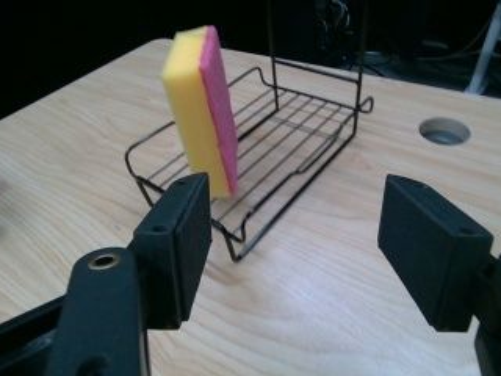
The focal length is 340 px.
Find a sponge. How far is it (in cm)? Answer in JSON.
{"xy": [194, 72], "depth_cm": 19.9}
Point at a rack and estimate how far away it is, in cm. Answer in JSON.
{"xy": [295, 126], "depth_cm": 39.5}
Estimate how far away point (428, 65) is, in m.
1.779
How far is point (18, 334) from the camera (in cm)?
6.2
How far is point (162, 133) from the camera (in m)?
0.418
